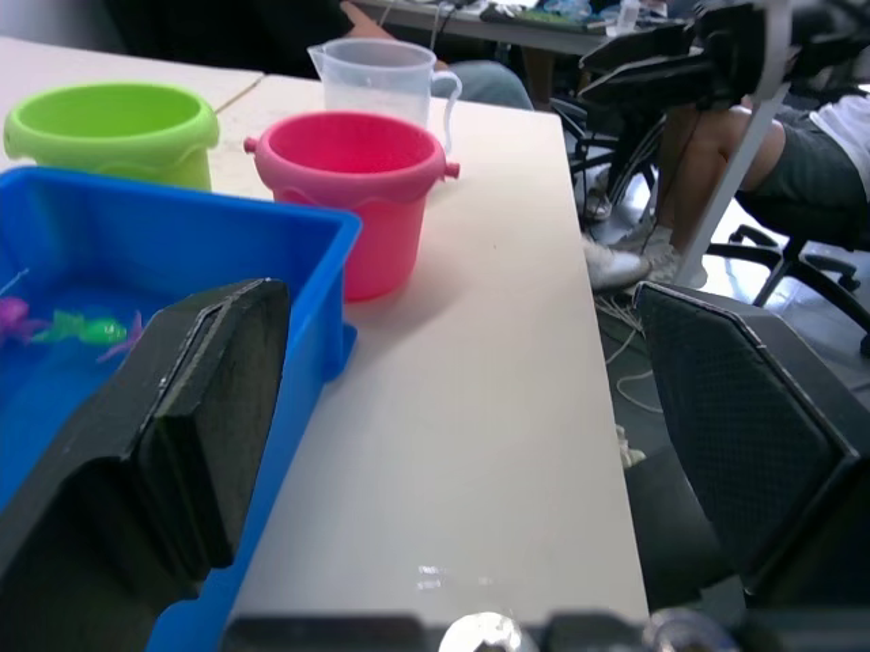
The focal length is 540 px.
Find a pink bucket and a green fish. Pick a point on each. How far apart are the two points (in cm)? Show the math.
Pink bucket: at (375, 182), depth ≈ 28.1 cm
Green fish: at (103, 332), depth ≈ 28.0 cm
Difference across the image ≈ 16.3 cm
Depth difference = 28.1 - 28.0 = 0.1 cm
Total distance = sqrt(difference across the image^2 + depth difference^2) = sqrt(16.3^2 + 0.1^2) = 16.3 cm
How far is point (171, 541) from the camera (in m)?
0.062
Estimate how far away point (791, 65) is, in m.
0.318
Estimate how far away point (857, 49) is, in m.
0.313
